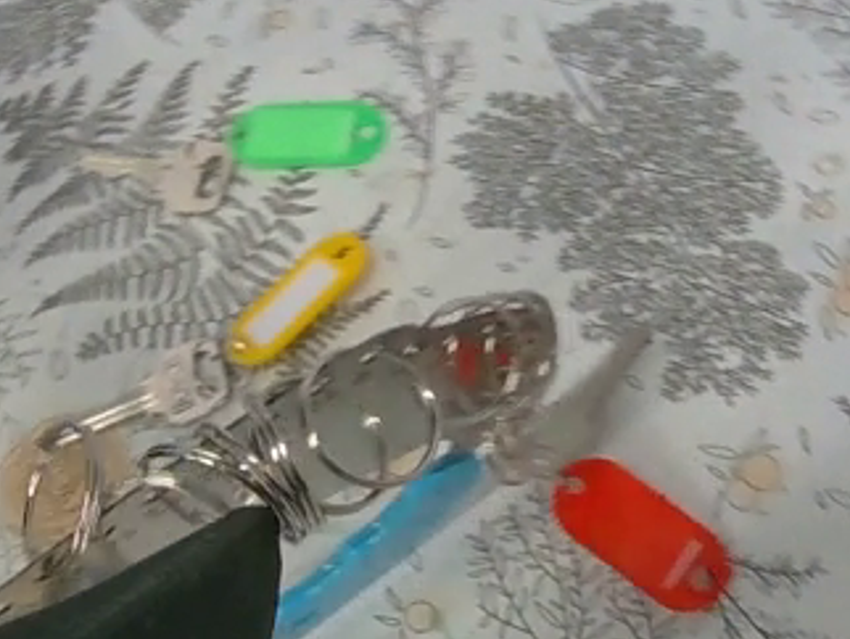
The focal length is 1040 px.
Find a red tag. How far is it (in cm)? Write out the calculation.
Position in the image: (613, 513)
Endpoints: (560, 474), (719, 593)
Apparent span = √((719 − 560)² + (593 − 474)²) = 199 px
Real span ≈ 4.9 cm
Depth = focal length × real span ÷ apparent span = 1040 × 4.9 ÷ 199 = 25.6 cm
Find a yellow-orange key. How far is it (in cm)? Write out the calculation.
Position in the image: (339, 262)
Endpoints: (233, 360), (361, 237)
Apparent span = √((361 − 233)² + (360 − 237)²) = 178 px
Real span ≈ 4.9 cm
Depth = focal length × real span ÷ apparent span = 1040 × 4.9 ÷ 178 = 28.6 cm
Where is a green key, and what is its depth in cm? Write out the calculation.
Position in the image: (296, 133)
Endpoints: (230, 134), (384, 134)
Apparent span = 384 − 230 = 154 px
Real span ≈ 4.8 cm
Depth = focal length × real span ÷ apparent span = 1040 × 4.8 ÷ 154 = 32.4 cm
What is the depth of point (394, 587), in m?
0.264
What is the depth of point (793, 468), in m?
0.261
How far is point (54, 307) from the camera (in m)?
0.305
